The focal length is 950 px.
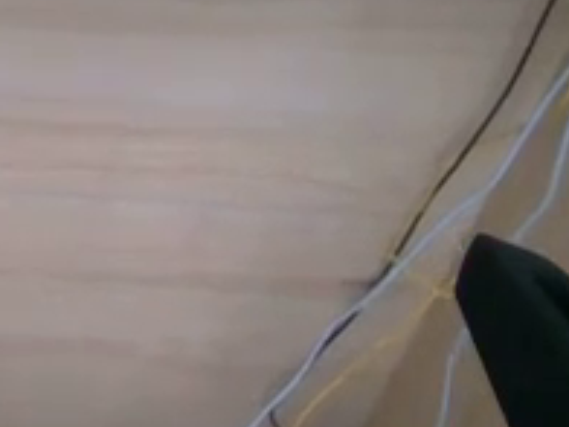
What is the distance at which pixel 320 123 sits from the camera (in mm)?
1040

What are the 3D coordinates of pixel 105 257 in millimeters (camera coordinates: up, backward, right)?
(-50, -1085, -197)

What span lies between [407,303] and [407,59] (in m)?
0.35

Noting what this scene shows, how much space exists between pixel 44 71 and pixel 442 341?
0.59 m

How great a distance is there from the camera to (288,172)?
107.1cm

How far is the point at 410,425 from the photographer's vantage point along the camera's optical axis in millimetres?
1278

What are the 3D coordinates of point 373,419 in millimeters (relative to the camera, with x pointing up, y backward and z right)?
(-283, -1365, 118)

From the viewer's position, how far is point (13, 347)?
44.94 inches

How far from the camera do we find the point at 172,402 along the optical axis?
1.28 m

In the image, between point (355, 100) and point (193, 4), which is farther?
point (355, 100)

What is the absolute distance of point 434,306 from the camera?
1.25 metres

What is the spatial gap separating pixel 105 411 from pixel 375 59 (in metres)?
0.58

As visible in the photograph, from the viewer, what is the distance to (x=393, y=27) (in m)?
0.98

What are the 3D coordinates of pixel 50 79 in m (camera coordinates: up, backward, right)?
(0.128, -0.919, -0.220)

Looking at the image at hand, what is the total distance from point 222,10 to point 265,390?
1.875ft

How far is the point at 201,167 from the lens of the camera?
1.04 metres

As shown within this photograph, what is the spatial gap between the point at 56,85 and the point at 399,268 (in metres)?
0.48

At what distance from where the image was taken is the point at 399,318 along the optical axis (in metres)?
1.26

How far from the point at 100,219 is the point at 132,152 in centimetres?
9.4

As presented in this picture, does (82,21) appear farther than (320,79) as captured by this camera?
No
